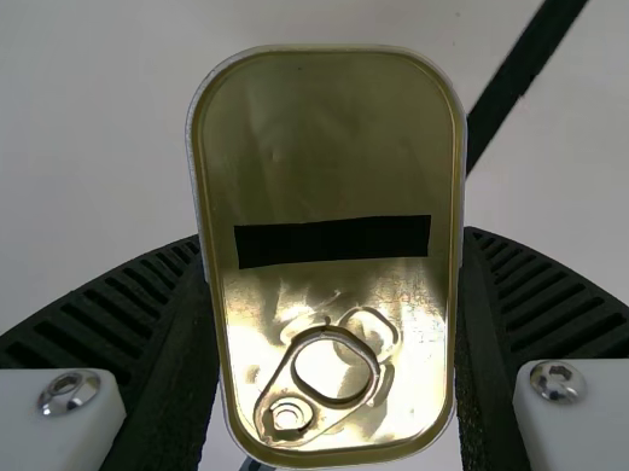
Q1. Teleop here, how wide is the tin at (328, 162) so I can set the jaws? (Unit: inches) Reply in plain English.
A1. To grasp the tin at (328, 162), the gripper must open about 2.2 inches.

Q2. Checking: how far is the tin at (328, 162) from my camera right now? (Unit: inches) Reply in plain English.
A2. The tin at (328, 162) sits 3.9 inches from the camera.

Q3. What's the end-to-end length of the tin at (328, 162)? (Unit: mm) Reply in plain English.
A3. The true length of the tin at (328, 162), not its pixel size, is 93 millimetres.

